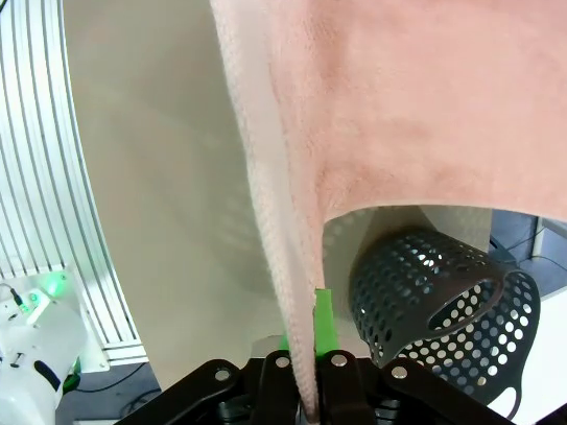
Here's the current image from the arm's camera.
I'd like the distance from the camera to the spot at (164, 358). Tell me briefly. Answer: The camera is 54.6cm from the spot at (164, 358).
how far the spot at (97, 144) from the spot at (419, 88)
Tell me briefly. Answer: I get 38.5cm.
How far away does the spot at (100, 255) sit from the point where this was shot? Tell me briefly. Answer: I'd estimate 61.1cm.
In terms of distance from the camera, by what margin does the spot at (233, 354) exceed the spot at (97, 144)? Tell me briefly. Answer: Estimated 13.9cm.
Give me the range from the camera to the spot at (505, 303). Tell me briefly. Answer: About 46.0cm.
